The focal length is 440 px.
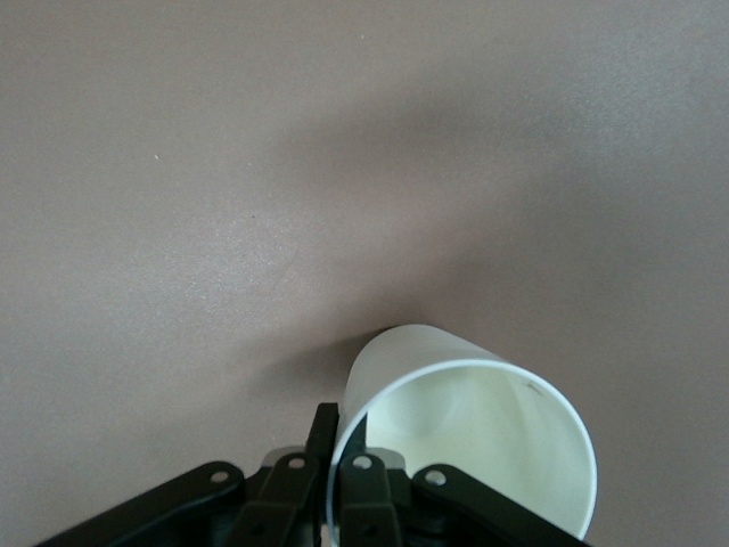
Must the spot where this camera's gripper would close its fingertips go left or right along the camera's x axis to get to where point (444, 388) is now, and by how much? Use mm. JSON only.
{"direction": "right", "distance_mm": 45}

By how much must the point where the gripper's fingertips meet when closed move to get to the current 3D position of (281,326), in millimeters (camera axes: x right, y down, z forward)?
(-28, -41, 34)

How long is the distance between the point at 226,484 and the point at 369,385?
0.047 meters

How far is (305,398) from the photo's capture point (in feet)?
0.668

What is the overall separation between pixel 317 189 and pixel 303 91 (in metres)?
0.041

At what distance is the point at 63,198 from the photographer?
0.189 m

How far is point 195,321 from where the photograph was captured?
198mm

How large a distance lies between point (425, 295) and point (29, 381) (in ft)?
0.610

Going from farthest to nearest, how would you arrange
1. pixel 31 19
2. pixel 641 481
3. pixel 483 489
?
pixel 641 481
pixel 31 19
pixel 483 489

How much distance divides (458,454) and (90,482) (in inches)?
6.87

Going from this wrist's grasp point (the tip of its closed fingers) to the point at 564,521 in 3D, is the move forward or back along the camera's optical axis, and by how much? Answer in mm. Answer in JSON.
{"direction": "back", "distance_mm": 31}

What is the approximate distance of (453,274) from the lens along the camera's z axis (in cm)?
19.5

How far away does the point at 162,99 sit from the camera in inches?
7.21

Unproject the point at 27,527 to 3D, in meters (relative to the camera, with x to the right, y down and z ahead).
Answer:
(-0.164, 0.120, 0.213)

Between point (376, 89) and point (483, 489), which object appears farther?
point (376, 89)

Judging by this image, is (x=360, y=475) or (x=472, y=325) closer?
(x=360, y=475)

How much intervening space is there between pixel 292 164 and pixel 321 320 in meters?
0.069

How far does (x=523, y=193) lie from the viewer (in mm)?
190

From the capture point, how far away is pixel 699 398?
205 mm

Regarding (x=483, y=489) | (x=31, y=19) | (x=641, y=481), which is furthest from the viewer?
(x=641, y=481)

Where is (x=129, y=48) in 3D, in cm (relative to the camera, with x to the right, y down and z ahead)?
(-9.8, -9.5, 18.0)

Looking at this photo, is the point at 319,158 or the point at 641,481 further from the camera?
the point at 641,481

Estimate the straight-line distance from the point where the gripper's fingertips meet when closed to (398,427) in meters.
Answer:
0.049

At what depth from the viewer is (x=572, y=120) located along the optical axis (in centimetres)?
18.6

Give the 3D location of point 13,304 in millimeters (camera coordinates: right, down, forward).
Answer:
(-159, 12, 196)

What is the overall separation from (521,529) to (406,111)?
0.155 meters

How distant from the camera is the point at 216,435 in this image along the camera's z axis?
206 mm
